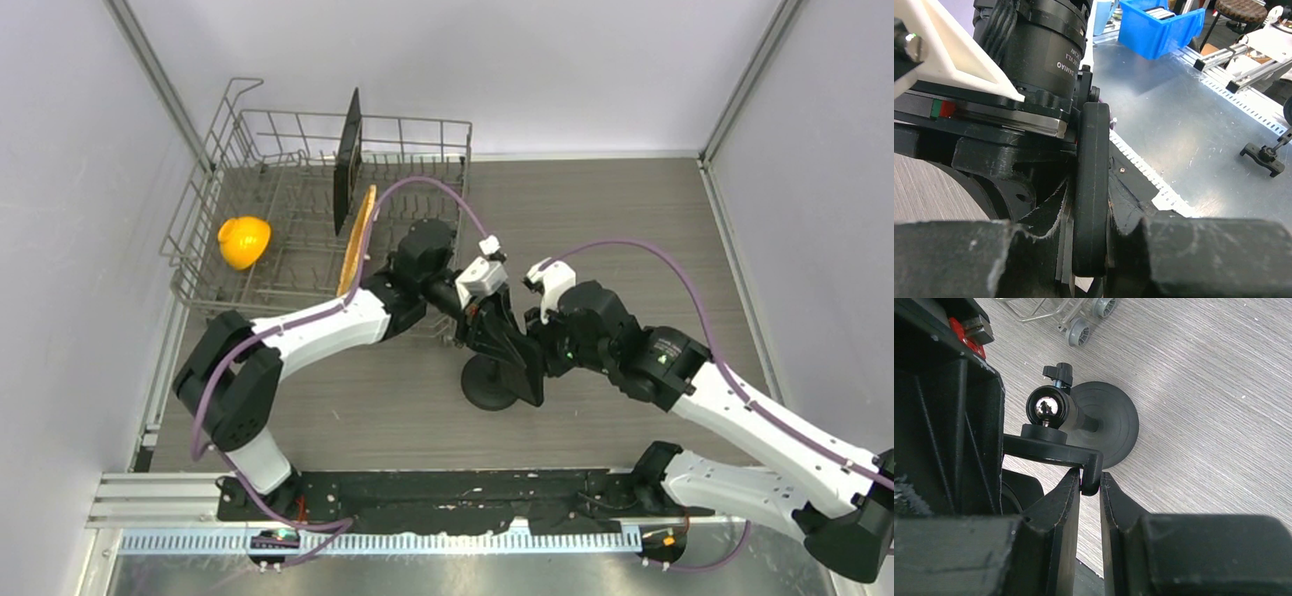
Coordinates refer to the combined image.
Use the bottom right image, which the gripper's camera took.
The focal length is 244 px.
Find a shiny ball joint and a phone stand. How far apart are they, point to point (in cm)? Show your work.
Shiny ball joint: pixel (1047, 406), depth ~ 13.9 cm
Phone stand: pixel (1108, 431), depth ~ 30.4 cm
Difference in the image plane ~ 4.6 cm
Depth difference = 30.4 - 13.9 = 16.5 cm
Straight-line distance = sqrt(difference in the image plane**2 + depth difference**2) = sqrt(4.6**2 + 16.5**2) = 17.1 cm
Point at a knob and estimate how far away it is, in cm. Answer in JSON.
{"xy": [1059, 372], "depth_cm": 14.6}
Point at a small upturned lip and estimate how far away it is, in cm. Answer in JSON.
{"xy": [1092, 473], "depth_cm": 12.6}
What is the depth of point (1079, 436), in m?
0.312
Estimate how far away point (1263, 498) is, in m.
0.288
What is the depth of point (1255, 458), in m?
0.288
